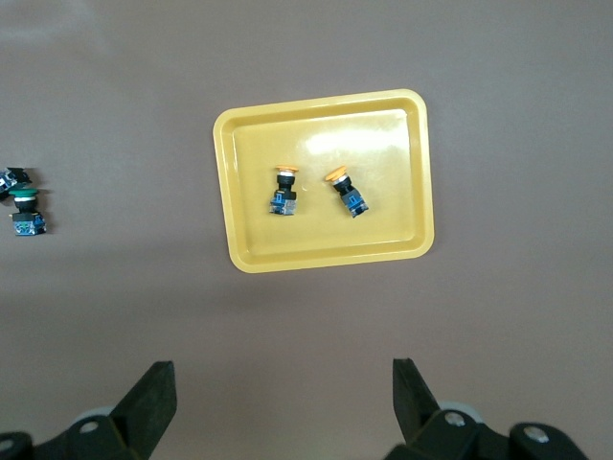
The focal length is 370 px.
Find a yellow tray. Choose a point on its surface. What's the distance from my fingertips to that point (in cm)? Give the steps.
Where the fingertips would meet: at (284, 366), depth ≈ 16.4 cm
Yellow tray: at (374, 133), depth ≈ 59.8 cm
Ahead = object depth − fingertip depth = 59.8 − 16.4 = 43.4 cm
Right of the fingertips ≈ 11.6 cm
Down from the fingertips ≈ -21.8 cm
Total distance = √(ahead² + right² + down²) = √(43.4² + 11.6² + (-21.8)²) = 49.9 cm
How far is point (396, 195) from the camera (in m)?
0.610
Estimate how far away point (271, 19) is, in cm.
57.9
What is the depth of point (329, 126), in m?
0.601
